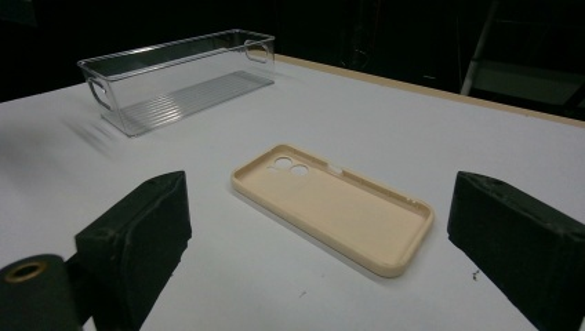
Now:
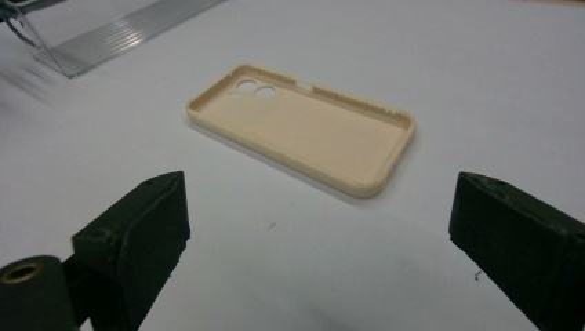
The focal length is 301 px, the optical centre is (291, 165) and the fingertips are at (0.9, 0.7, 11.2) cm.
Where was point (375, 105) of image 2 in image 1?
[398, 193]
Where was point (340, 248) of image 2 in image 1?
[366, 324]
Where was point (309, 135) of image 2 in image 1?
[338, 214]
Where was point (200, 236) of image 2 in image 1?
[237, 295]
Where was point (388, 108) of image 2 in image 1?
[409, 197]
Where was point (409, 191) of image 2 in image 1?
[429, 275]
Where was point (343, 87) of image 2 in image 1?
[369, 173]
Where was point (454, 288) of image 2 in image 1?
out of view
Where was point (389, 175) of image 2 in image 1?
[411, 258]
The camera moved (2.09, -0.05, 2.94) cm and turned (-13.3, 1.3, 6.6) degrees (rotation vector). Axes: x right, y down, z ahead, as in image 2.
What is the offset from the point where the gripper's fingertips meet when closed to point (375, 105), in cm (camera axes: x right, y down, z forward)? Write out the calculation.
Match in image 1: (398, 193)
Lens distortion: small
Corrected for the turn = (398, 193) rotated by (13.3, -1.3, -6.6) degrees = (390, 111)
Shift in x = 390 - 375 = 15 px
Pixels from centre = 390 - 291 = 99 px
Depth = (focal length · move right - pixels from centre · move ahead) / shift = (301 · 2.09 - 99 · 2.94) / 15 = (629.09 - 291.06) / 15 = 338.03 / 15 = 22.5 cm
Right of the camera = (x - centre x) · depth / focal length = (375 - 291) · 22.5 / 301 = 6.3 cm
Down from the camera = (y - centre y) · depth / focal length = (105 - 165) · 22.5 / 301 = -4.5 cm
From the fingertips = (right, down, depth) - fingertips = (6.3, -4.5, 22.5) - (0.9, 0.7, 11.2) = (5.4, -5.2, 11.3) cm
Would the fingertips close on that exact spot? no
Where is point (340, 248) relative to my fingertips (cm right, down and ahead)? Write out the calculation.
Match in image 1: (366, 324)
Lens distortion: small
Corrected for the turn = (366, 324) rotated by (13.3, -1.3, -6.6) degrees = (365, 235)
Shift in x = 365 - 340 = 25 px
Pixels from centre = 365 - 291 = 74 px
Depth = (focal length · move right - pixels from centre · move ahead) / shift = (301 · 2.09 - 74 · 2.94) / 25 = (629.09 - 217.56) / 25 = 411.53 / 25 = 16.5 cm
Right of the camera = (x - centre x) · depth / focal length = (340 - 291) · 16.5 / 301 = 2.7 cm
Down from the camera = (y - centre y) · depth / focal length = (248 - 165) · 16.5 / 301 = 4.5 cm
From the fingertips = (right, down, depth) - fingertips = (2.7, 4.5, 16.5) - (0.9, 0.7, 11.2) = (1.8, 3.8, 5.3) cm
Would the fingertips close on that exact spot? no
